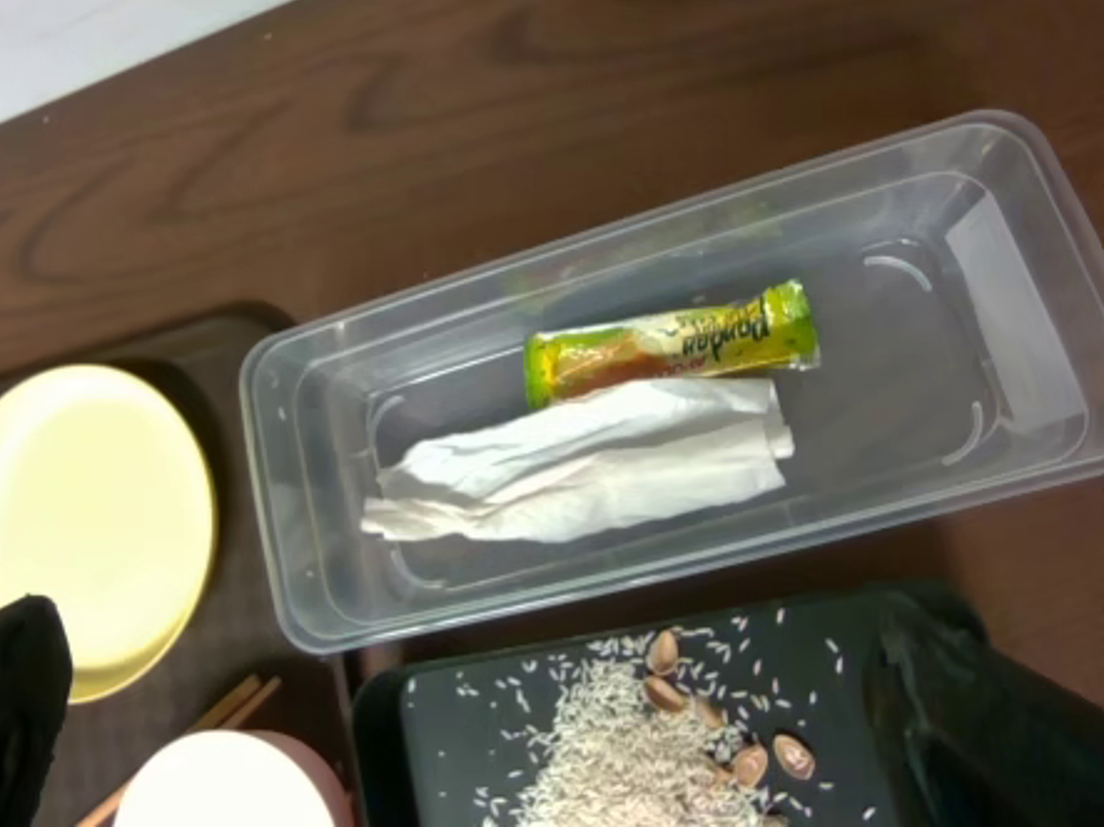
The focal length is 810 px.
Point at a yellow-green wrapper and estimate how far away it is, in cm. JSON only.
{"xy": [743, 337], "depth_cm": 36.4}
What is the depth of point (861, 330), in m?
0.369
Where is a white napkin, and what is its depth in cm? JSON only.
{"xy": [659, 449], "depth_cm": 35.8}
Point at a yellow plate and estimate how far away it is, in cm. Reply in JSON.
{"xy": [78, 491], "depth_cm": 47.3}
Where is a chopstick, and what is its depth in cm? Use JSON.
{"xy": [250, 693], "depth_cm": 42.2}
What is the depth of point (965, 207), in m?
0.325
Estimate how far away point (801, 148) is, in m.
0.396
